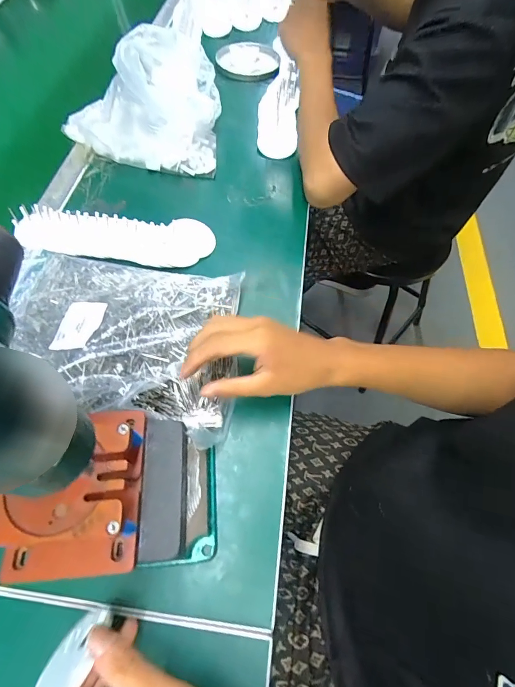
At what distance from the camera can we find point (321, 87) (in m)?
0.521

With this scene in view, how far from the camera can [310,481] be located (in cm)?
49.1

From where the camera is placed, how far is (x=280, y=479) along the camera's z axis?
333mm

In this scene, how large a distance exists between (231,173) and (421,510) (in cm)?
51.4

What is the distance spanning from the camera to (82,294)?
39.7cm

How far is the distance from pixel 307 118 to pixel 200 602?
631 millimetres

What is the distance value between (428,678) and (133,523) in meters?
0.217

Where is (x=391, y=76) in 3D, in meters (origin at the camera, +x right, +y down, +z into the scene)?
(0.155, -0.311, 0.414)

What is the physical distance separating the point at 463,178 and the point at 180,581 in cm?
71.6

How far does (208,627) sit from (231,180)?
1.781 ft

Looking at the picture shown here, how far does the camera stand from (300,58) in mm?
547

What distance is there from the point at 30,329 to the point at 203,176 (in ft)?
1.111

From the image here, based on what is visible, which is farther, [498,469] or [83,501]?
[498,469]

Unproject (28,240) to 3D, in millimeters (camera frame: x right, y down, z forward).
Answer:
(-295, -132, 458)

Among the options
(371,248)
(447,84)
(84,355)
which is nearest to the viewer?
(84,355)

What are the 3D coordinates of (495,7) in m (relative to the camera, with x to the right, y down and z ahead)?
(0.232, -0.327, 0.346)

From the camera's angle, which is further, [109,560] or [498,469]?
[498,469]

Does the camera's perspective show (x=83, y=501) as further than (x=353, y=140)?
No

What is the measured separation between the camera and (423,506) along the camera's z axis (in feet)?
1.028

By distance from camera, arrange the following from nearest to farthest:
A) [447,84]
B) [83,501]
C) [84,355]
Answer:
[83,501] → [84,355] → [447,84]

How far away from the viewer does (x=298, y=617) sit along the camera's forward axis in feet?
1.324

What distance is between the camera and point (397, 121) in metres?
0.425

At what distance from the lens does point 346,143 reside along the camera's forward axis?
17.59 inches
